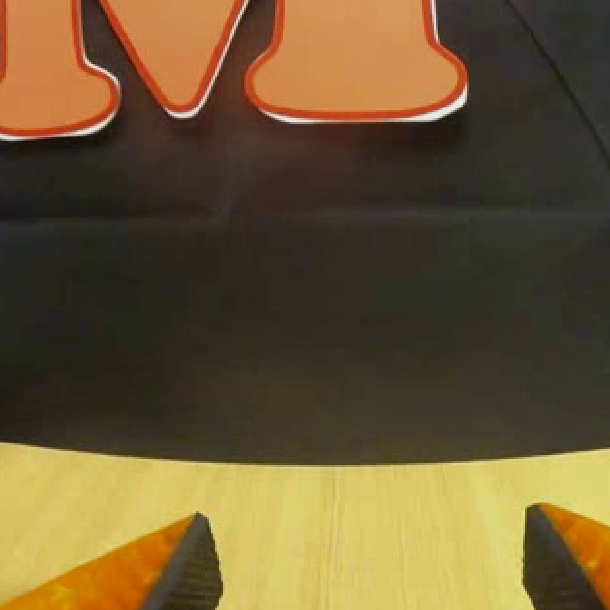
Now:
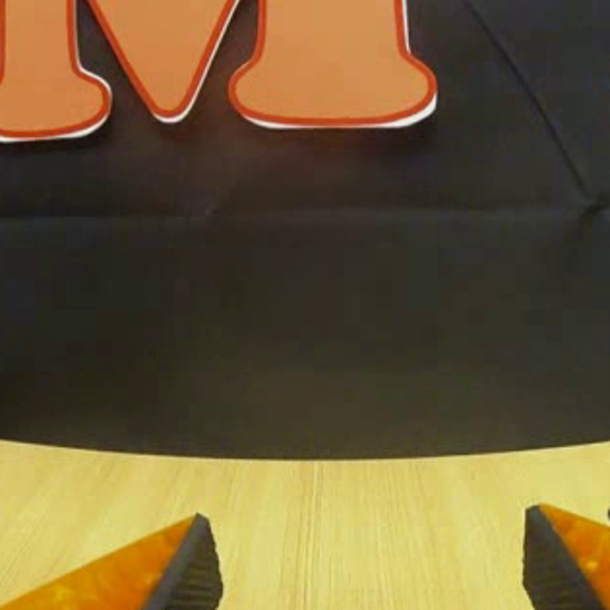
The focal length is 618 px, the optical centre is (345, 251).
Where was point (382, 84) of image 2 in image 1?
[409, 75]
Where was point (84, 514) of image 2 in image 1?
[100, 519]
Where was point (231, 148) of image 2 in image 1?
[249, 144]
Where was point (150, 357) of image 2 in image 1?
[166, 361]
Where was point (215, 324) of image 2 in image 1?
[234, 327]
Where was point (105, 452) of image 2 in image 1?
[122, 456]
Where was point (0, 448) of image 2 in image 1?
[14, 452]
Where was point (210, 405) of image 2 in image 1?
[229, 410]
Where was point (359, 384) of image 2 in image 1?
[384, 388]
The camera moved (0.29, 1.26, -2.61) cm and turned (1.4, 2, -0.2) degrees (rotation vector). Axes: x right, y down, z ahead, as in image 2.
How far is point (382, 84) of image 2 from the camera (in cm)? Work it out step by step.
In image 1: (409, 75)
Lens distortion: too large to triangulate
Depth by eye ~ 46.2 cm
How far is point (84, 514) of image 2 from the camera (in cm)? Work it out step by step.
In image 1: (100, 519)
Lens distortion: too large to triangulate
Depth by eye ~ 52.7 cm
